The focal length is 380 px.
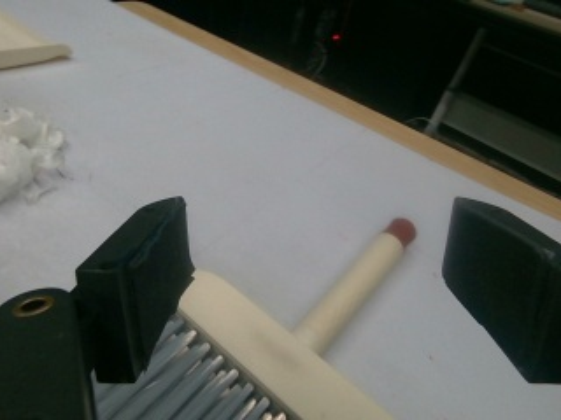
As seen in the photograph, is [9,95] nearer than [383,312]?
No

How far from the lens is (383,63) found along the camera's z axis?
1731mm

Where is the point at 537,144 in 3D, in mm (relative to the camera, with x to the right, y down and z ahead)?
(971, -248, 1413)

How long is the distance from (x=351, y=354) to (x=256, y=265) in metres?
0.08

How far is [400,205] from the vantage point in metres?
0.33

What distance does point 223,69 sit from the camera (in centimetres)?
48.0

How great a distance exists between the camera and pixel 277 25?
1.61m

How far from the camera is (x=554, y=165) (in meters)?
1.41

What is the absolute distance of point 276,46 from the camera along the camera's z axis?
5.499ft

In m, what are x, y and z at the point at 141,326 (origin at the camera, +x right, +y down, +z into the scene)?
(-0.027, 0.022, 0.073)

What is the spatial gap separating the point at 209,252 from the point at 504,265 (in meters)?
0.20

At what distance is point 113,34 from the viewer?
49.3cm

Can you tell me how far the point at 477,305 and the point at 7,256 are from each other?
241 millimetres

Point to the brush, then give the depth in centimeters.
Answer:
(267,349), 20.6 centimeters

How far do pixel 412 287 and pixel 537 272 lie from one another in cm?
20.0

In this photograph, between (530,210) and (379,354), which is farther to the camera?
(530,210)

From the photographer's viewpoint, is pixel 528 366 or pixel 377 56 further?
pixel 377 56

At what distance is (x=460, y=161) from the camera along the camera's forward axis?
1.487 ft
